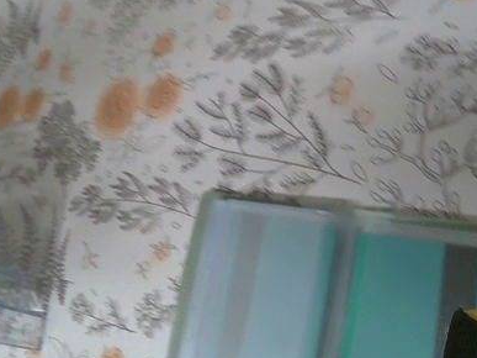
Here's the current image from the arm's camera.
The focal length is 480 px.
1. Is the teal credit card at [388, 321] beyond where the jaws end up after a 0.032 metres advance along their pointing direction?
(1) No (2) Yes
(2) Yes
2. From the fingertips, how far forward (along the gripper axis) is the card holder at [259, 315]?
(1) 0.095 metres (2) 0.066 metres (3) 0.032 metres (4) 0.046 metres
(1) 0.095 metres
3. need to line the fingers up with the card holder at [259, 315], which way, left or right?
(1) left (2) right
(2) right
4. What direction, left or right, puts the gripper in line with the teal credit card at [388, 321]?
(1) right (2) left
(1) right
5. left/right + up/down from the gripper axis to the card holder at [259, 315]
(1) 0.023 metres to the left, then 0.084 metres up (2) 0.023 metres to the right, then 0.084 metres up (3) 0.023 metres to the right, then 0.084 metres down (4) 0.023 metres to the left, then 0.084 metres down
(3) 0.023 metres to the right, then 0.084 metres down
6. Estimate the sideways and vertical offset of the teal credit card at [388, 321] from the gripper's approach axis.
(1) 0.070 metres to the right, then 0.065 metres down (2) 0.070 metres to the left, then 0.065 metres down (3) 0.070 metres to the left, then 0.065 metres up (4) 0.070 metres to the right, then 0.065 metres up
(1) 0.070 metres to the right, then 0.065 metres down
